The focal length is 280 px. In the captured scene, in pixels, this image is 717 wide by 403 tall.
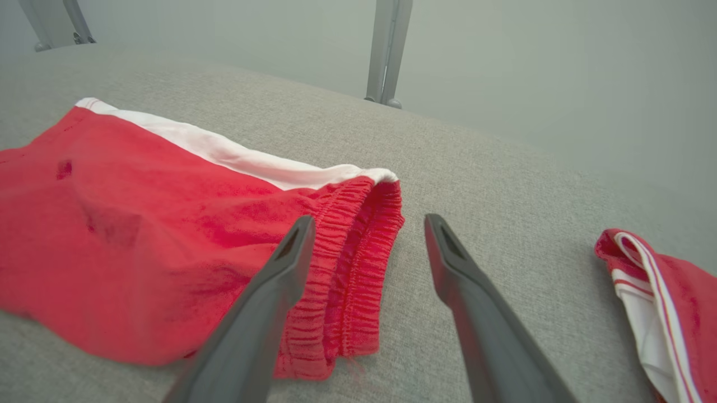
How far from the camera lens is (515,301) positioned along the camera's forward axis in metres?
0.17

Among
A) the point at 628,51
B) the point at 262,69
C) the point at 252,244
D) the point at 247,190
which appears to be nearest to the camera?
the point at 252,244

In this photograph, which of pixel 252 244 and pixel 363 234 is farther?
pixel 363 234

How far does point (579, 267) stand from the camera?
0.20 m

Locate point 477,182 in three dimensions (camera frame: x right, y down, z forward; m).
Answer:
(0.112, -0.017, 0.254)

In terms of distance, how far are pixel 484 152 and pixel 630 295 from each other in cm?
18.6

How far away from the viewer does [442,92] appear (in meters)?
0.64

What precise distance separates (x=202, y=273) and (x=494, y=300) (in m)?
0.11

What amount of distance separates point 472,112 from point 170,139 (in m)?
0.62

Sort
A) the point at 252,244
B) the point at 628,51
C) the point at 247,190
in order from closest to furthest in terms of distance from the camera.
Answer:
the point at 252,244 < the point at 247,190 < the point at 628,51

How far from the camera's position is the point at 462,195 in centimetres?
23.8

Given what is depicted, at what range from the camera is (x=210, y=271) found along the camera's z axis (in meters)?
0.12

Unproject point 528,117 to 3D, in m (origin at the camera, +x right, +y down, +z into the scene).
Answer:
(0.388, -0.190, 0.613)

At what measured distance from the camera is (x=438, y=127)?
0.34 metres

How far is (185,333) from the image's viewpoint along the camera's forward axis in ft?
0.38

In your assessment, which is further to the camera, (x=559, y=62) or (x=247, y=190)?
(x=559, y=62)

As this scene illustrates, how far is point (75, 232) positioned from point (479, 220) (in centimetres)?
27.1

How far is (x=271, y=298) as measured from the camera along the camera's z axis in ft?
0.23

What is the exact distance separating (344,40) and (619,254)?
64.7 cm

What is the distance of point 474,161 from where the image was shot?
284 millimetres

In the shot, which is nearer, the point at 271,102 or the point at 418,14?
the point at 271,102

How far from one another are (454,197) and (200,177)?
7.74 inches

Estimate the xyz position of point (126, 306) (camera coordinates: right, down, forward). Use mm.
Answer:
(-114, 52, 131)
